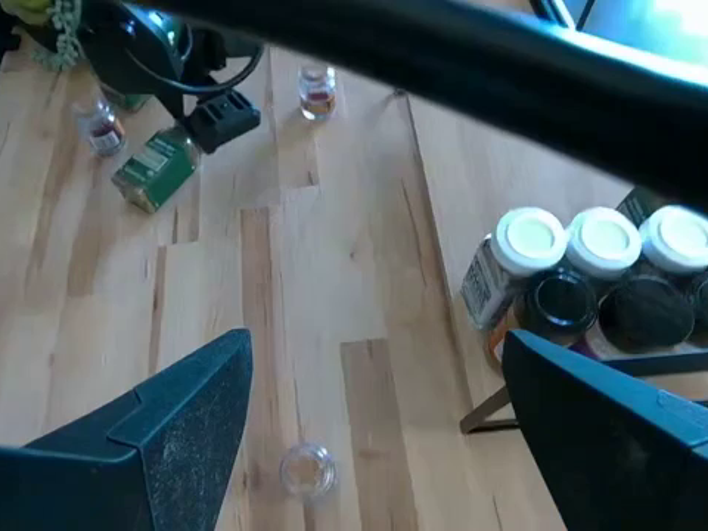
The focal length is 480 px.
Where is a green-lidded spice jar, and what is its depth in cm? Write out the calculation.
Position in the image: (157, 170)
Opposite edges: (141, 151), (178, 187)
Span in pixels = √((178 - 141)² + (187 - 151)²) = 52 px
Actual span ≈ 5.1 cm
Depth = focal length · actual span / span in pixels = 480 · 5.1 / 52 = 47.1 cm
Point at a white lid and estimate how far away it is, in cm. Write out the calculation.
Position in the image: (602, 251)
Opposite edges: (575, 217), (626, 267)
Span in pixels = √((626 - 575)² + (267 - 217)²) = 71 px
Actual span ≈ 4.3 cm
Depth = focal length · actual span / span in pixels = 480 · 4.3 / 71 = 29.1 cm
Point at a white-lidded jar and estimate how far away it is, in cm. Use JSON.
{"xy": [682, 241], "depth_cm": 30.0}
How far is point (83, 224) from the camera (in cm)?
50.8
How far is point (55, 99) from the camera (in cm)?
59.9
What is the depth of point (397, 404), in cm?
40.9
